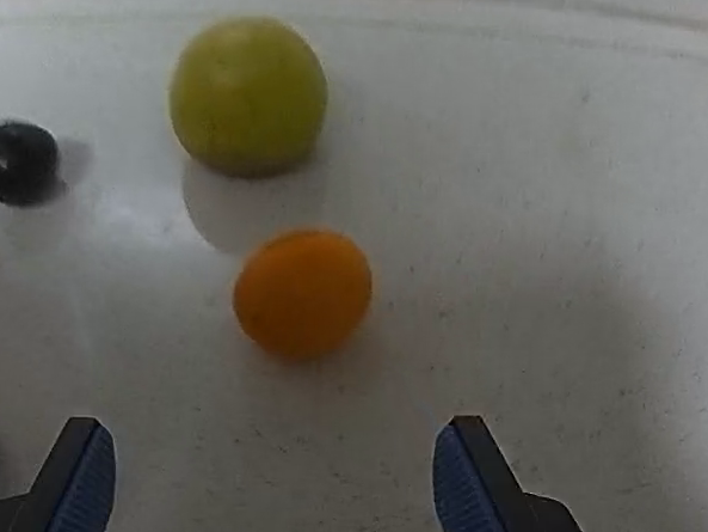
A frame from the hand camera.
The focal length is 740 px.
(1) For a loop over y counting up from 0 in top-left-origin pixel coordinates, which is reached first, the yellow-green fruit located at x=246, y=89 or the small orange located at x=299, y=299?
Solution: The yellow-green fruit.
(2) Would cropping away the left half of the photo leave the yellow-green fruit located at x=246, y=89 in it?
Solution: No.
